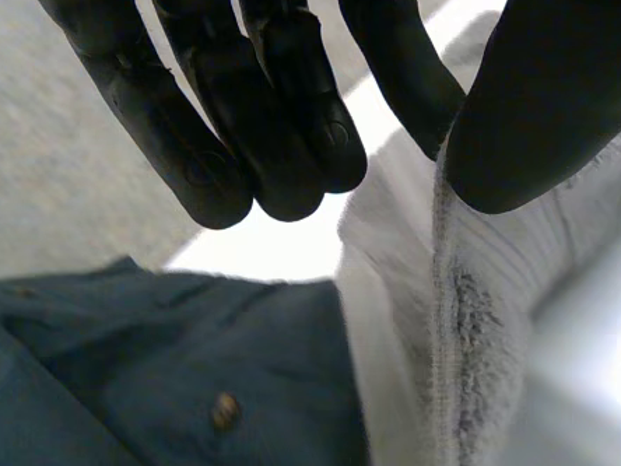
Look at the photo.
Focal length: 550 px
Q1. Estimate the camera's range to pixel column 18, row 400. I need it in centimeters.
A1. Depth: 21.8 cm.

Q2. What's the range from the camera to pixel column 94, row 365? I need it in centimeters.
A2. Roughly 28.3 cm from the viewpoint.

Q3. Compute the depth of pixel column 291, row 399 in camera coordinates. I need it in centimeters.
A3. Roughly 25.8 cm from the viewpoint.

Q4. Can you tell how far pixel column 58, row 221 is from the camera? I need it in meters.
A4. Its depth is about 0.622 m.

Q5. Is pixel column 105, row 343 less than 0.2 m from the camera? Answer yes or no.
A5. no

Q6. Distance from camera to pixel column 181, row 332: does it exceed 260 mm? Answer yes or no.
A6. yes

